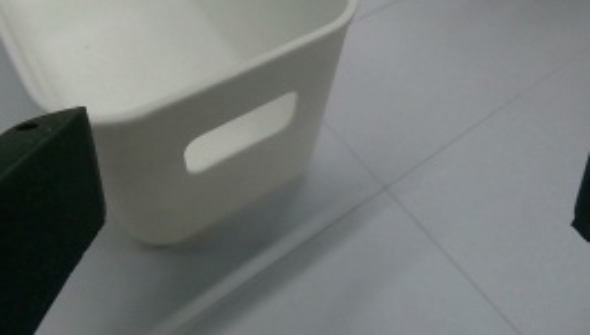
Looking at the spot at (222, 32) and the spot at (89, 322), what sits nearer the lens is the spot at (89, 322).
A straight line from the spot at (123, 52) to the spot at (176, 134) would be 0.141 meters long.
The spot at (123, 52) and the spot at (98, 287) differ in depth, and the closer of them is the spot at (98, 287).
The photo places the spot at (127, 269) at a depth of 0.190 meters.
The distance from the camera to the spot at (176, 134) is 0.130 meters.
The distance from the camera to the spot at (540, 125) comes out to 0.241 meters.
